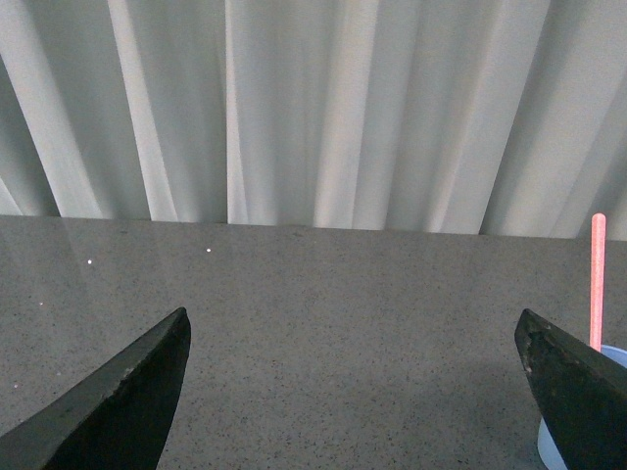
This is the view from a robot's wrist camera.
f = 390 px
What distance is there between the point at (563, 144) and the point at (447, 400)? Give it in millimeters. Tell me briefly.
Answer: Around 432 mm, point to point.
What distance is there between the point at (281, 303) and the point at (495, 270)? Give it in millimeters. Tell me briefly.
Answer: Around 327 mm, point to point.
What distance is there between the point at (330, 145) and the point at (611, 266)? Give it in millimeters. Tell me briefly.
Answer: Around 481 mm, point to point.
What's the depth to the point at (447, 400)? Give it in millimeters. Tell me briefly.
Answer: Depth: 389 mm.
What distance is the point at (495, 270) from the camera at? Give it in millimeters. Tell me briefly.
Answer: Maybe 588 mm.
Which lies at a shorter distance from the camera: the point at (281, 303) or the point at (611, 266)? Tell me briefly.
Answer: The point at (281, 303) is nearer.
